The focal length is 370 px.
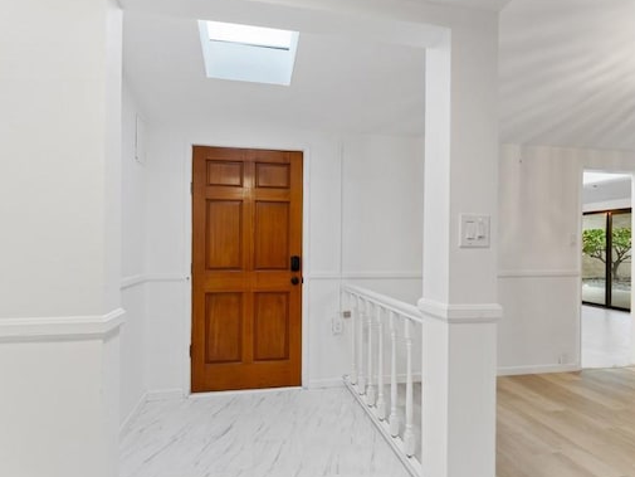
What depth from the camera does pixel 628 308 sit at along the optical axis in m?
7.03

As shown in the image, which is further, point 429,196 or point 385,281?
point 385,281

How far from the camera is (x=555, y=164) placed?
359 cm

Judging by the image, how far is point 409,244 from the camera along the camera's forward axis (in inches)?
130

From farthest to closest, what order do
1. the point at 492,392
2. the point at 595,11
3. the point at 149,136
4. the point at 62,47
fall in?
1. the point at 149,136
2. the point at 595,11
3. the point at 492,392
4. the point at 62,47

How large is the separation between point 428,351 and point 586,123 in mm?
2730

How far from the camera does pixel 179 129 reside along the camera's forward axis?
2881 millimetres

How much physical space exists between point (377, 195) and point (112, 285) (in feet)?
7.93

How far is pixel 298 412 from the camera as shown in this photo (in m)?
2.59

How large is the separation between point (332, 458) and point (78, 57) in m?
2.12

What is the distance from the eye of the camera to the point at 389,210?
3269 millimetres

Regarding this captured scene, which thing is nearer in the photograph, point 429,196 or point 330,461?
point 429,196

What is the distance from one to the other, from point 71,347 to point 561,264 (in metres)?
3.97

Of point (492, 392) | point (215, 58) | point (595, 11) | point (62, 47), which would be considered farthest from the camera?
point (215, 58)

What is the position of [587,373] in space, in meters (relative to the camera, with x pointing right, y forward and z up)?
(2.54, 3.52, -1.27)

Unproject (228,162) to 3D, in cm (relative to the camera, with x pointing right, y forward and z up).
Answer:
(-72, 298, 60)

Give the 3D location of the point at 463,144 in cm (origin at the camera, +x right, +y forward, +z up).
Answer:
(55, 144, 36)

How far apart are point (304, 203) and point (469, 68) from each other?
1.80 metres

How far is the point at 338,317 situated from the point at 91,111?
2390 millimetres

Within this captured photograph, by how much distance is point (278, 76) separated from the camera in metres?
2.44

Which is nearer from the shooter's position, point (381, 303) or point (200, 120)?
point (381, 303)

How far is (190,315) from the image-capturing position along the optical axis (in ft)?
9.43

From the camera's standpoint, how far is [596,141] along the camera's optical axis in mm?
3493
